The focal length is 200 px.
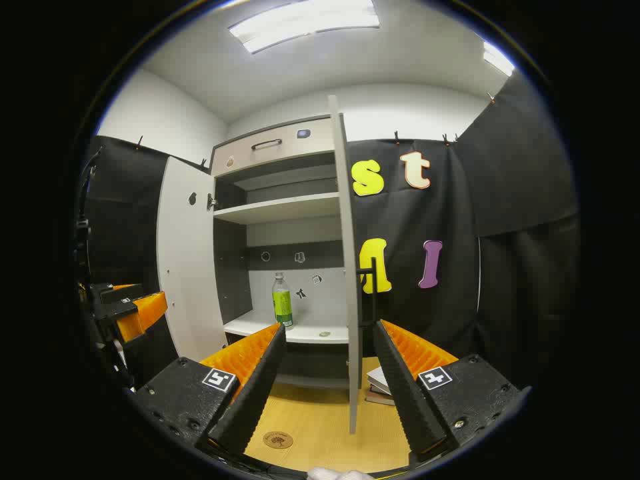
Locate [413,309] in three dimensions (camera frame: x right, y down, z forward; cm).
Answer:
(52.5, 43.3, 97.6)

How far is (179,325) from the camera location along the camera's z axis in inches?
16.50

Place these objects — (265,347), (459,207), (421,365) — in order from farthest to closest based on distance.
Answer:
(459,207), (265,347), (421,365)

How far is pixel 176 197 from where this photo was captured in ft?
1.554

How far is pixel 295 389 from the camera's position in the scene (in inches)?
22.07

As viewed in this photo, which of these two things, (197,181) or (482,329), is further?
(482,329)

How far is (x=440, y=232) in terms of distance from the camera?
3.257 feet

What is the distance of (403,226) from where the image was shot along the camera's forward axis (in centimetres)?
102.4

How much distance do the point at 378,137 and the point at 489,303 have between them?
133.3 centimetres

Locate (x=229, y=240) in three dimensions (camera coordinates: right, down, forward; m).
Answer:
(-0.357, -0.005, 0.736)

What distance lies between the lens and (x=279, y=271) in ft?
2.701

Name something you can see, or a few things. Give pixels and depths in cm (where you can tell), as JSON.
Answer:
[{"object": "bottle", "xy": [281, 302], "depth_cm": 63.7}, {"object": "wooden table", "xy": [325, 427]}]

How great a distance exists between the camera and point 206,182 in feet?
1.990

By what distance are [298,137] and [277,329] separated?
0.630 m

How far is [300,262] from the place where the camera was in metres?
0.809

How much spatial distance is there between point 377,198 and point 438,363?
1.074 metres

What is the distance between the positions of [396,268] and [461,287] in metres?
0.445

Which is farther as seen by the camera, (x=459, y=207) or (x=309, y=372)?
(x=459, y=207)
